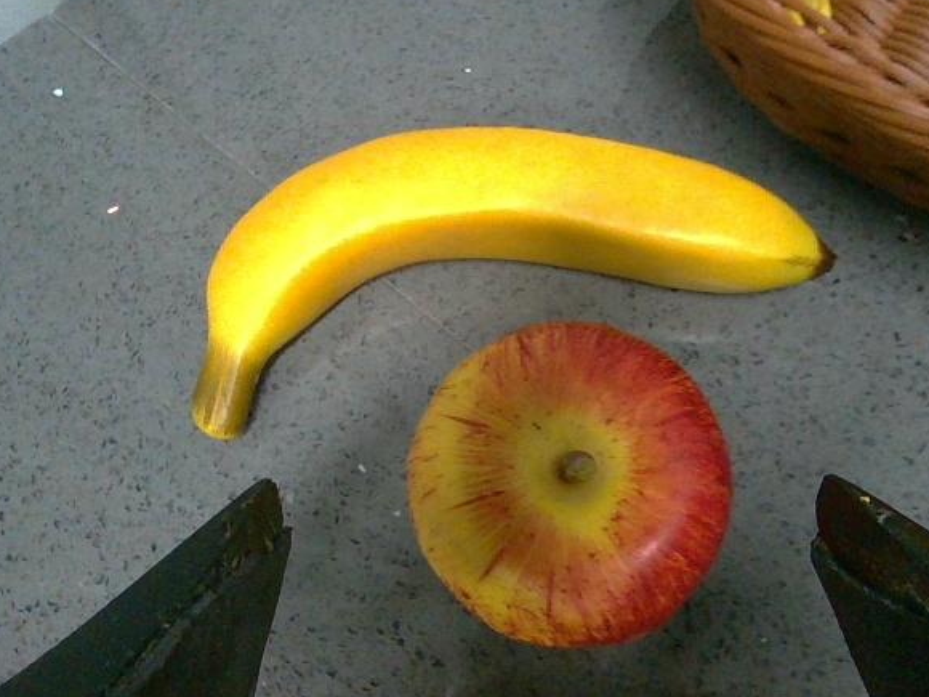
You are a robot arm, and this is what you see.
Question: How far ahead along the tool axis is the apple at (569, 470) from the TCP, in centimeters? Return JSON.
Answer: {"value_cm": 1.5}

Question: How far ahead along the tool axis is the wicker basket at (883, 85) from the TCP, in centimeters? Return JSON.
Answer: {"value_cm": 9.2}

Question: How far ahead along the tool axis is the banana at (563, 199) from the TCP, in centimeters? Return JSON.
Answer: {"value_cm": 10.0}

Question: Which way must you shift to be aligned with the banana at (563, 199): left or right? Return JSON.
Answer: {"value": "right"}

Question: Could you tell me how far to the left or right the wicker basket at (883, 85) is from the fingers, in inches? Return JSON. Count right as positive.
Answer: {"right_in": 3.6}

